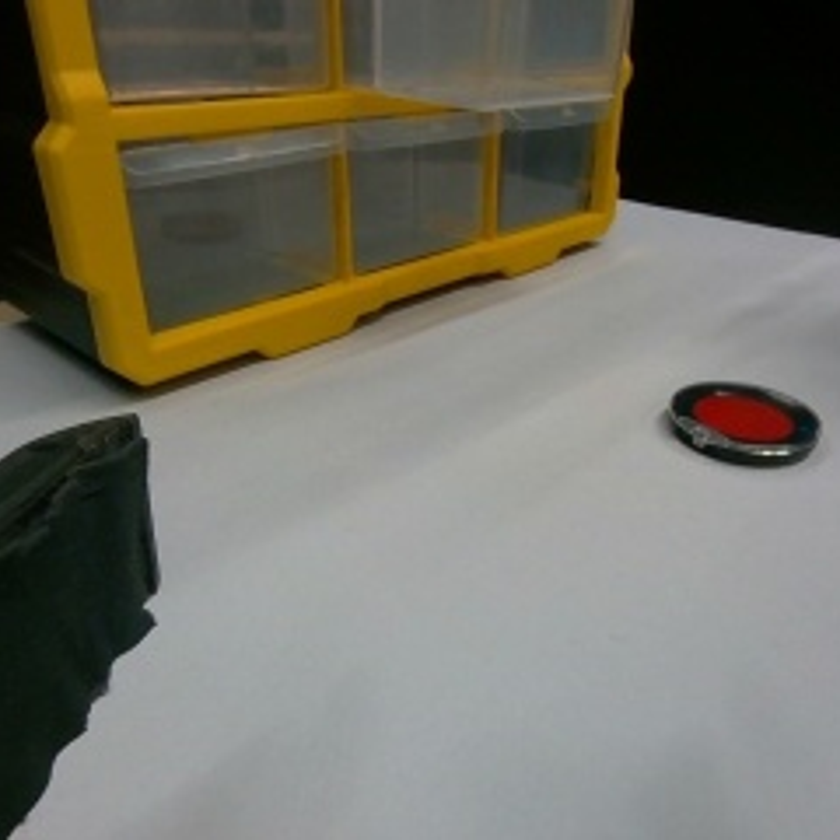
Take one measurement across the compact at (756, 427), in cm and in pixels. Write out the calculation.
True span ~ 5.8 cm
Endpoints: (670, 406), (813, 441)
Span in pixels = sqrt((813 - 670)**2 + (441 - 406)**2) = 147 px
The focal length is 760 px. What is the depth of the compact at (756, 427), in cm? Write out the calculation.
Depth = focal length * true span / span in pixels = 760 * 5.8 / 147 = 30.0 cm
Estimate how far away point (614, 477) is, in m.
0.29
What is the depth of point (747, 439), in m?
0.30
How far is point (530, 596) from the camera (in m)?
0.23
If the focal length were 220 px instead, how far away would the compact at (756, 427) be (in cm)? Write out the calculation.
Depth = focal length * true span / span in pixels = 220 * 5.8 / 147 = 8.7 cm
